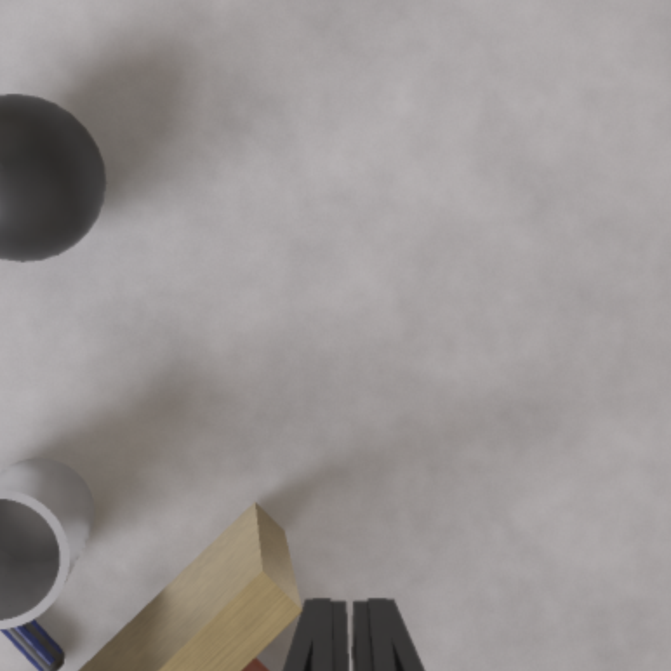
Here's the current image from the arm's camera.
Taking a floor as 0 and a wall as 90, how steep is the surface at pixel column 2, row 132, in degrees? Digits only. 23
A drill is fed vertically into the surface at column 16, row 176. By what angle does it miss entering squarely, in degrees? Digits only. 11
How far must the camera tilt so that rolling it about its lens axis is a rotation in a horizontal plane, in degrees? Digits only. 7
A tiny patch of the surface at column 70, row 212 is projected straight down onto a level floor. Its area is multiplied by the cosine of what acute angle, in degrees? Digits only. 56
